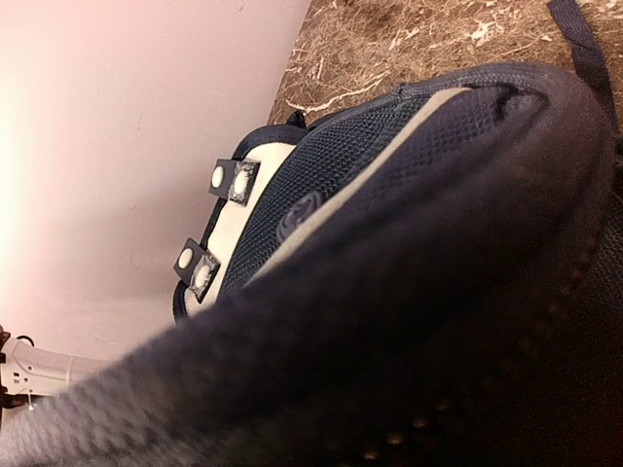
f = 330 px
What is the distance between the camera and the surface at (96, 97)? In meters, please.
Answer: About 0.460 meters.
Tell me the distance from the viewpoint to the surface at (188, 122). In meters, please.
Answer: I'd estimate 0.550 meters.
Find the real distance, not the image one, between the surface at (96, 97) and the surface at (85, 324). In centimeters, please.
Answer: 42.8 centimeters or so.
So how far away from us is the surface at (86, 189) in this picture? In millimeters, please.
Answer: It's 493 millimeters away.
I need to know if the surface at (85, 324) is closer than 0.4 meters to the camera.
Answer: no
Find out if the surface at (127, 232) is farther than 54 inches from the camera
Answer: no
